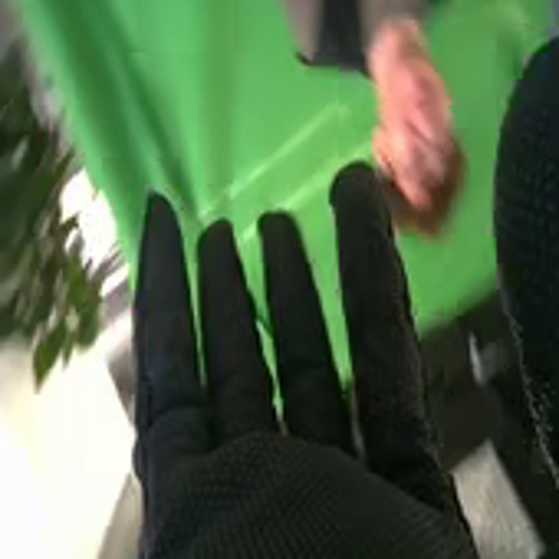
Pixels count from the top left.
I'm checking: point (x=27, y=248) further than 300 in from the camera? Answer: No
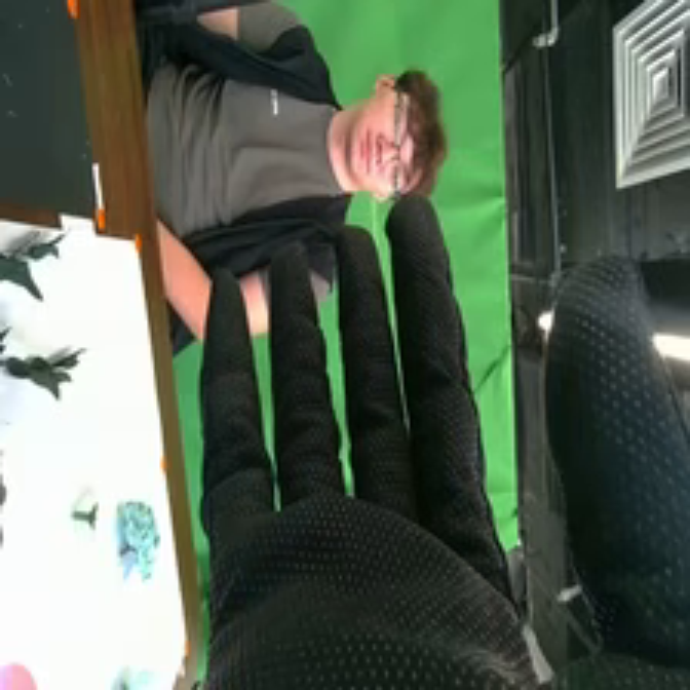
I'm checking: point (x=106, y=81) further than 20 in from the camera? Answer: No
